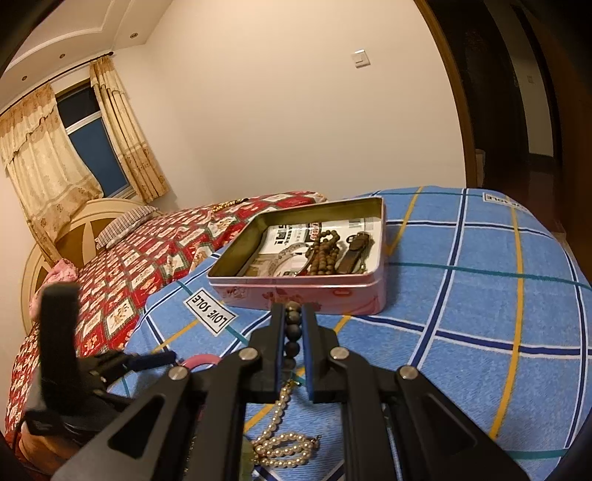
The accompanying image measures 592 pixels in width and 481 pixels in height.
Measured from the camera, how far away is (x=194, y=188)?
2255 millimetres

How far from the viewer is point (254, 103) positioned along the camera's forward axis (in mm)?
1352

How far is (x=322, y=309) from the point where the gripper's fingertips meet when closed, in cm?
8.5

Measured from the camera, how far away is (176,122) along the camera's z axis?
192.2cm

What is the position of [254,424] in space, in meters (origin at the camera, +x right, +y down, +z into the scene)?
(-0.027, 0.130, 0.134)

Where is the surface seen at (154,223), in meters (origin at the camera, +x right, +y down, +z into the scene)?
(-0.859, -0.186, 1.253)

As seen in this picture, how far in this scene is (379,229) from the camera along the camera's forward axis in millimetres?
275

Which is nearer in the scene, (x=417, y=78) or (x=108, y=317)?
(x=108, y=317)

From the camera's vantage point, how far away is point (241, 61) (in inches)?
45.52

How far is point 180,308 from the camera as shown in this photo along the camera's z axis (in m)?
0.284

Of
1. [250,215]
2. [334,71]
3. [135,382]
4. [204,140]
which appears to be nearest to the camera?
[135,382]

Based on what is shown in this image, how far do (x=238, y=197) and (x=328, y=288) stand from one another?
2.069 m

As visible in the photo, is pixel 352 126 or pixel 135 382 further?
pixel 352 126

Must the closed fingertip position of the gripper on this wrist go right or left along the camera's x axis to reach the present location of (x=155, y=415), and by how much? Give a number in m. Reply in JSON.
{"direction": "left", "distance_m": 0.042}

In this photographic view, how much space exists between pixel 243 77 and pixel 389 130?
1.075 m

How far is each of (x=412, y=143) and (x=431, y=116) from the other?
20.1 centimetres

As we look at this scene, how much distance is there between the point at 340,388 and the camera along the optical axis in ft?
0.202

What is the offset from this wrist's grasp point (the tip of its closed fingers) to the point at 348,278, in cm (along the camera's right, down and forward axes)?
(4.6, -1.6, 4.6)

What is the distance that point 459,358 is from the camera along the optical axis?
0.375 feet

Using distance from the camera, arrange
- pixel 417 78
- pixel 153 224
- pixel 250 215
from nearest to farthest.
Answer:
pixel 250 215
pixel 417 78
pixel 153 224

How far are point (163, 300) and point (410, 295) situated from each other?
32.4 centimetres

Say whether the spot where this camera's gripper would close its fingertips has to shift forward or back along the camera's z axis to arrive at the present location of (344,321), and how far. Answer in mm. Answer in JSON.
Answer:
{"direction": "forward", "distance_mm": 65}

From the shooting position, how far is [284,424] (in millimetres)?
129

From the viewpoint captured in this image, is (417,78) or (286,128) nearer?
(417,78)

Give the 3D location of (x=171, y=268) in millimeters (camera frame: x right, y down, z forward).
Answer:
(-250, 34, 436)

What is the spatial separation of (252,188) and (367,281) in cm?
188.4
